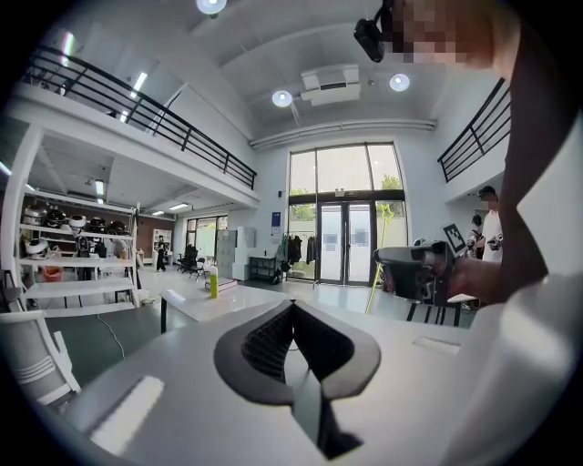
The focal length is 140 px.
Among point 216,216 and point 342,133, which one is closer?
point 342,133

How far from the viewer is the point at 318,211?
164.27 inches

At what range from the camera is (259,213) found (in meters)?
4.577

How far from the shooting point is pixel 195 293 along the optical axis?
3.125 feet

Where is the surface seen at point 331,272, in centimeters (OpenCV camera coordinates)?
(117.3, 120.9, 392.9)

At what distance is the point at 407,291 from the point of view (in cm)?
21.2

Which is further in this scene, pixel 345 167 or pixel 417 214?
pixel 345 167

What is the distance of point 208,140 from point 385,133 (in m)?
5.257

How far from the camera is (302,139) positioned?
427.2 cm

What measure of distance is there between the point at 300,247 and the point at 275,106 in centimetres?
483.9

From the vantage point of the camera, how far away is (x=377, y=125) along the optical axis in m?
3.212

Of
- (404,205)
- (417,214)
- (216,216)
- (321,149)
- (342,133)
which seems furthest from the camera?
(216,216)

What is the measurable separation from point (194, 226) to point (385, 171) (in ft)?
28.150

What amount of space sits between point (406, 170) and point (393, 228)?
5.859ft

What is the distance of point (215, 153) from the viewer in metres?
3.145

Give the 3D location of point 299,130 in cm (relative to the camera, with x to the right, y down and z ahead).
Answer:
(24.5, -334.2, 390.9)

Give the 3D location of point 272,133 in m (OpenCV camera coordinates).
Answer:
(-0.707, -3.702, 4.466)

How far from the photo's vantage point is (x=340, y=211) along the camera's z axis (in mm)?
3981

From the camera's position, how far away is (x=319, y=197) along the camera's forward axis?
13.686ft

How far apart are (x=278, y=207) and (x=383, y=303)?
3.877 metres

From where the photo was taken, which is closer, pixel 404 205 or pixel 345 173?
pixel 404 205

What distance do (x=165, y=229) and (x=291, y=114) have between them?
794.8 cm

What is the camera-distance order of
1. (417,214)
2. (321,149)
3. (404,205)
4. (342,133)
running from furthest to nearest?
1. (321,149)
2. (342,133)
3. (404,205)
4. (417,214)
